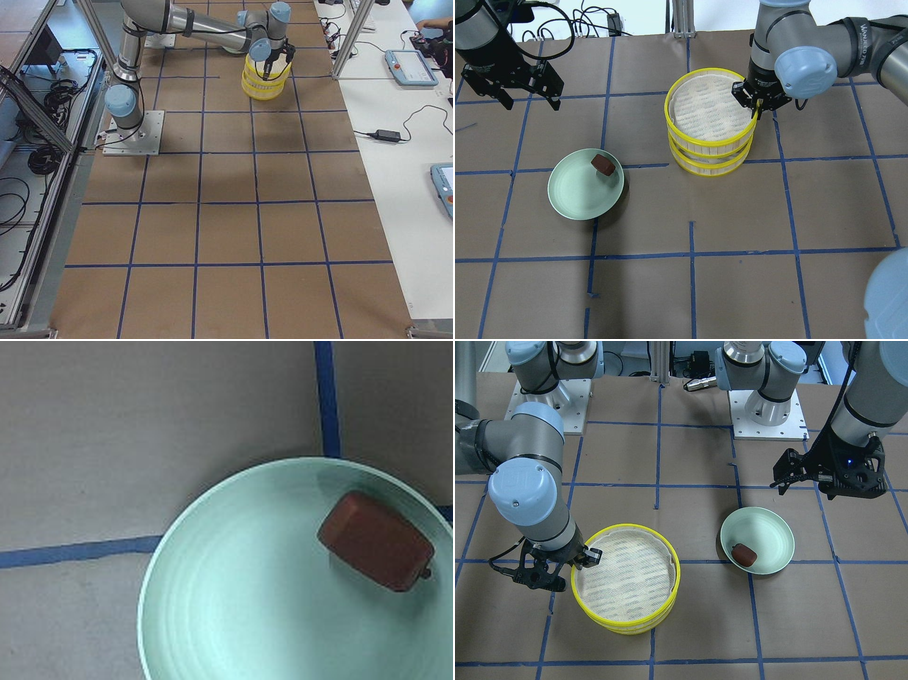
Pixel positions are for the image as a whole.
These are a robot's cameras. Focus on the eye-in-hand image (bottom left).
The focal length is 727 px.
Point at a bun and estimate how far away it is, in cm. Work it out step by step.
Position in the image: (375, 542)
Endpoints: (332, 510), (429, 577)
Size in the image = √((429 - 332)² + (577 - 510)²) = 118 px
True size ≈ 6.8 cm
Distance from the camera = focal length · true size / size in the image = 727 · 6.8 / 118 = 41.9 cm
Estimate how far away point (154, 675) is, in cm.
42.4
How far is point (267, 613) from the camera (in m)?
0.44
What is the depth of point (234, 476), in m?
0.40
